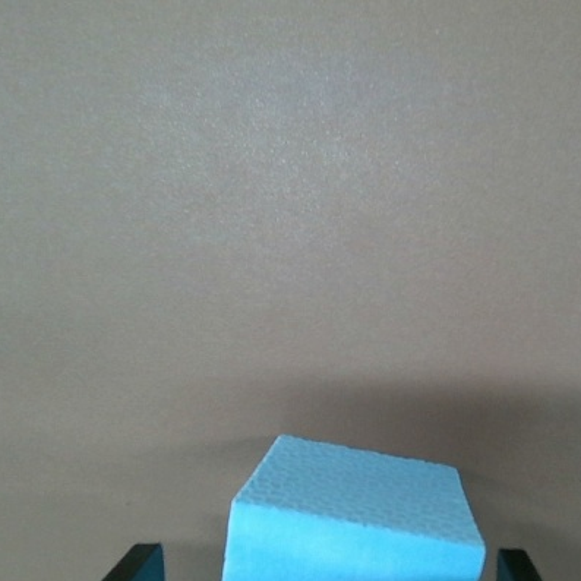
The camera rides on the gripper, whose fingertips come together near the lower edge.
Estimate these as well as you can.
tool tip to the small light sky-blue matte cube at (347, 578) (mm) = 35
